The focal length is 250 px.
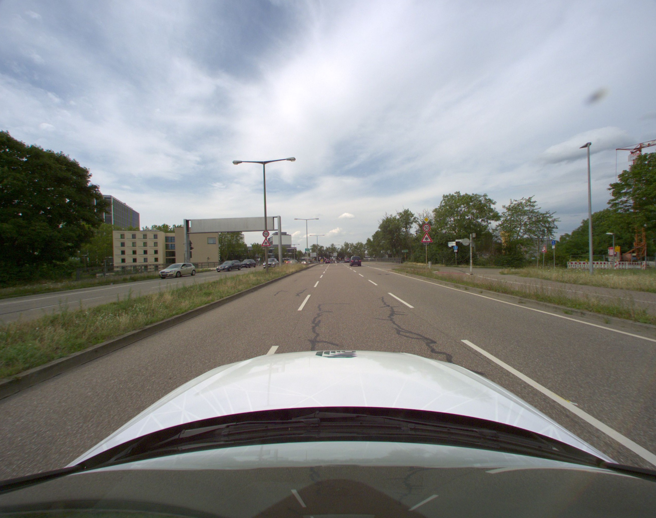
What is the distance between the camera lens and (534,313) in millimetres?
6264

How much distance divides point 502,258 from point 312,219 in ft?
122

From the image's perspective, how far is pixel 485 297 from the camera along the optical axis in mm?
8777

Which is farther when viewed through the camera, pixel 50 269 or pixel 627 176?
pixel 627 176

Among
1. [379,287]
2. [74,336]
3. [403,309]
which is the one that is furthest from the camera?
[379,287]

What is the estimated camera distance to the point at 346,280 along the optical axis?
1614 centimetres

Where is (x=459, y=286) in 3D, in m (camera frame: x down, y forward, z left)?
(1.41, 11.95, -6.20)

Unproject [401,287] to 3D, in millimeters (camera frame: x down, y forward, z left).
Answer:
(1444, 11872, -3346)

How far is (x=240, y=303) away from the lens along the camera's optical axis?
29.1 ft

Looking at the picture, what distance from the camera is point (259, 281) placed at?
1484cm

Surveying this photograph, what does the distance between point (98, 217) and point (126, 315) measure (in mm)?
27212

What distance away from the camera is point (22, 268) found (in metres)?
19.2

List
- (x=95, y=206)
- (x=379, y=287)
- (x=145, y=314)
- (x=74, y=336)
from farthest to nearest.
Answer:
(x=95, y=206)
(x=379, y=287)
(x=145, y=314)
(x=74, y=336)

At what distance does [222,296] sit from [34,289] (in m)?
16.7

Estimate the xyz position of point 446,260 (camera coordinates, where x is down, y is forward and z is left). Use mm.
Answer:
(388, 35191, -16365)

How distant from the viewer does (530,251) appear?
33050 millimetres

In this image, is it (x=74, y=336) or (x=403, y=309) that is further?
(x=403, y=309)

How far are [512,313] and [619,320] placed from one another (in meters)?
1.89

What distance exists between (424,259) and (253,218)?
26121 millimetres

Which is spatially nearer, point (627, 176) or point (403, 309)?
point (403, 309)

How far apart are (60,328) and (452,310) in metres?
8.79

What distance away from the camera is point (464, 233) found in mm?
32620

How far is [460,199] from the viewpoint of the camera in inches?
1387
